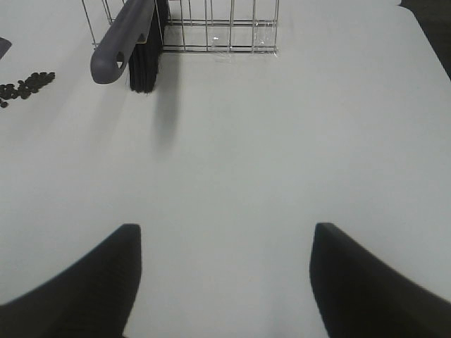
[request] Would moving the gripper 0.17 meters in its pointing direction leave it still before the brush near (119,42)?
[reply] Nope
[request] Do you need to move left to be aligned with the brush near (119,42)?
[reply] Yep
